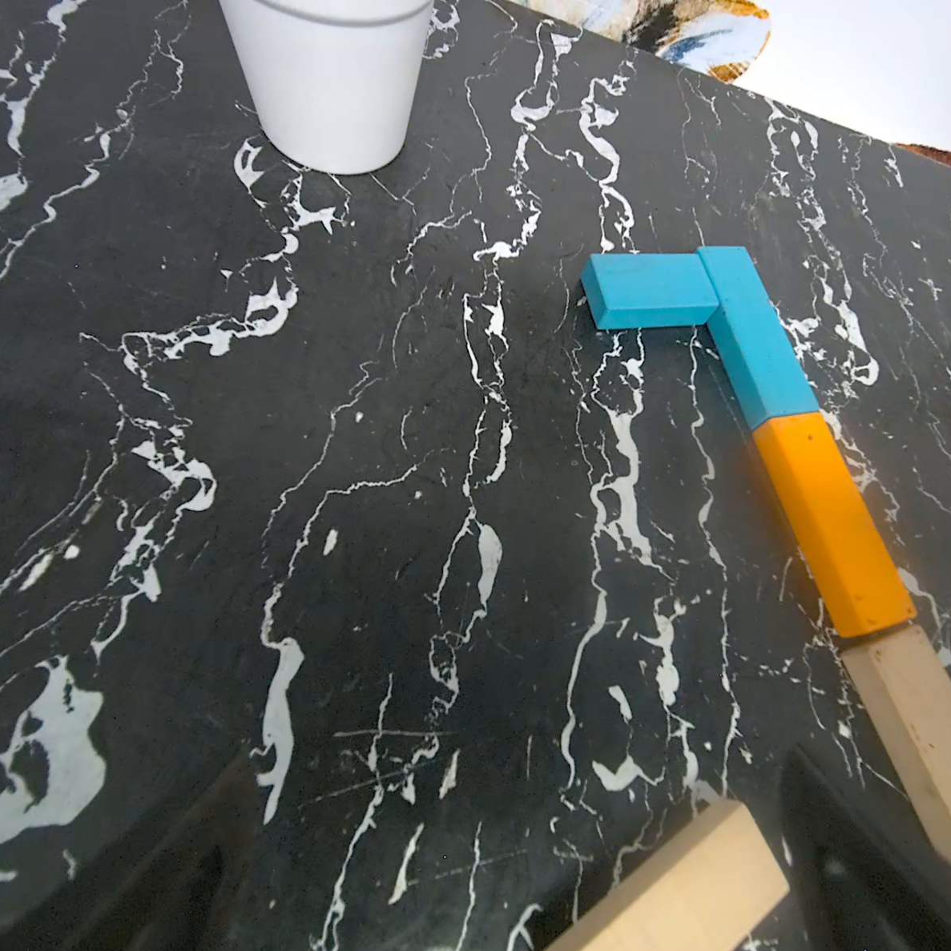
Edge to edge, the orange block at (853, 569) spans 31 millimeters.
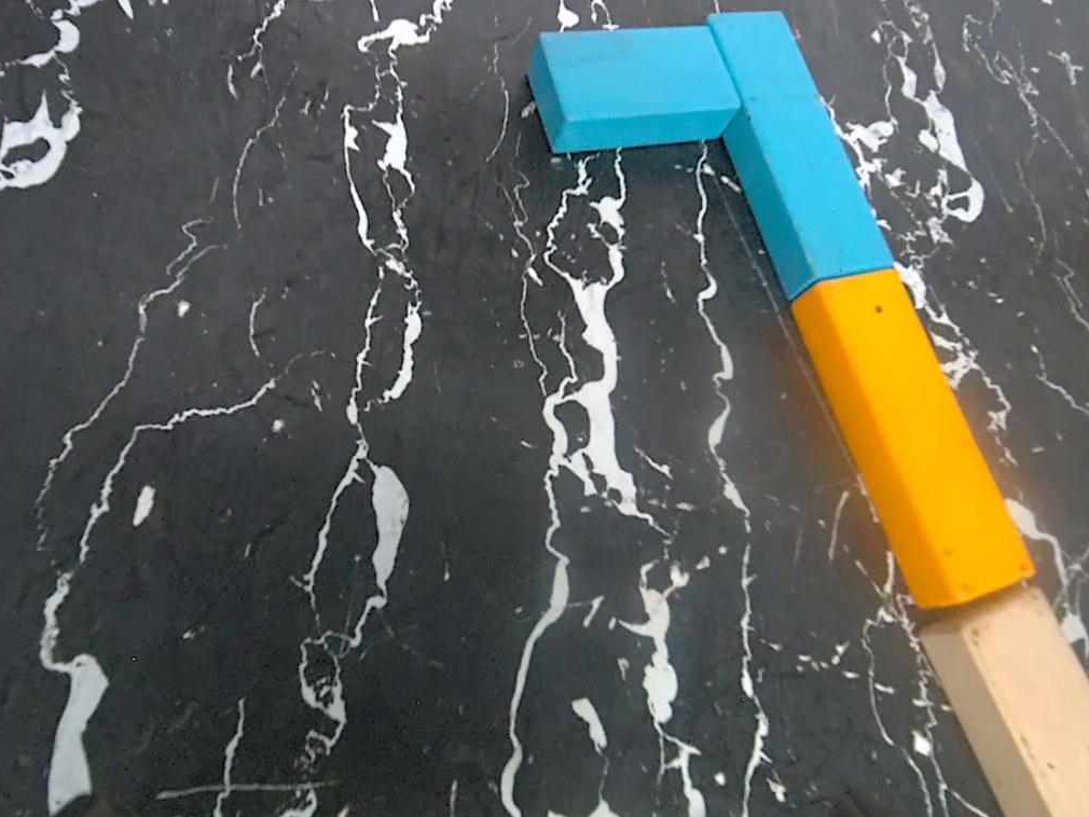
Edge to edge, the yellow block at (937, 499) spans 30 millimeters.
